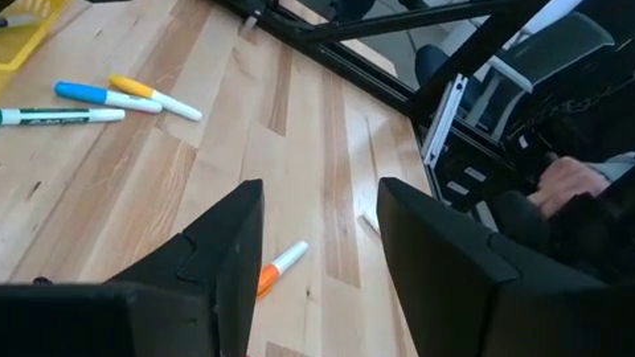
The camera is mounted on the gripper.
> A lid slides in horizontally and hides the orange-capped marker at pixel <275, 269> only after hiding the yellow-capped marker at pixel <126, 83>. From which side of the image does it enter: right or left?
left
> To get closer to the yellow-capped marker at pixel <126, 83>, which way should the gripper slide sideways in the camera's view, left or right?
left
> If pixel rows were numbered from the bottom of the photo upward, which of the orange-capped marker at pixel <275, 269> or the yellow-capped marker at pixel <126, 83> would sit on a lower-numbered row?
the orange-capped marker
